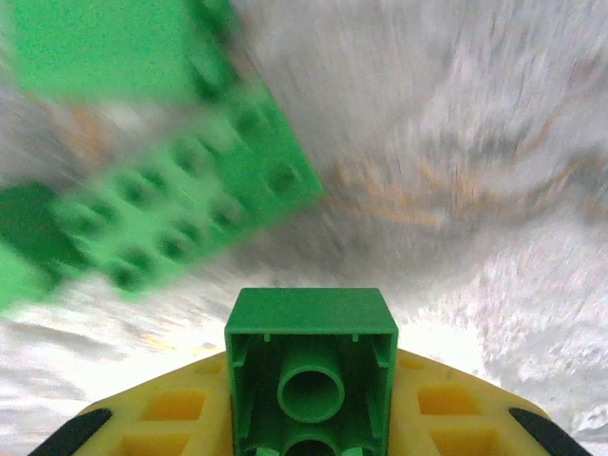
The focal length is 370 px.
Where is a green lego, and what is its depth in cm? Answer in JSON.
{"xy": [311, 351], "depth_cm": 7.3}
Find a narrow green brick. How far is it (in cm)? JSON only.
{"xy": [39, 256], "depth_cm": 9.0}
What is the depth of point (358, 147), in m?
0.111
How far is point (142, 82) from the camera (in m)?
0.077
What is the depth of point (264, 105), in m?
0.089
